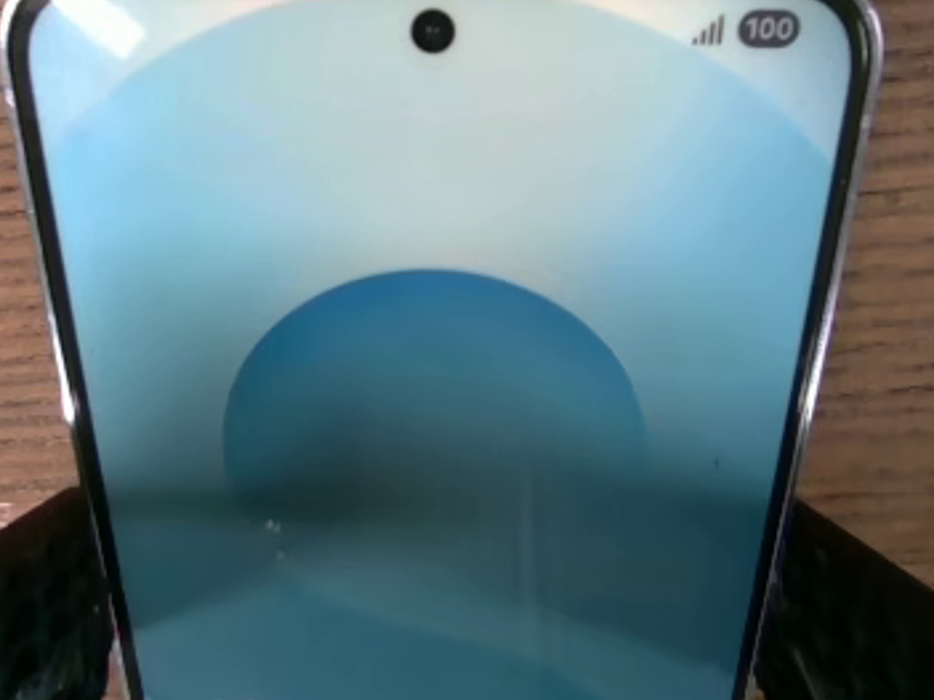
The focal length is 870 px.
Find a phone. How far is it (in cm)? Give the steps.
Position in the image: (437, 190)
Opposite edges: (54, 332), (826, 332)
Size in pixels = 826 - 54 = 772 px
Physical size ≈ 7.2 cm
Distance = focal length × physical size / size in pixels = 870 × 7.2 / 772 = 8.1 cm
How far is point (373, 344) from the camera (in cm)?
8.0
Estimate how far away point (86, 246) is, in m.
0.077
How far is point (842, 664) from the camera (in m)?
0.078
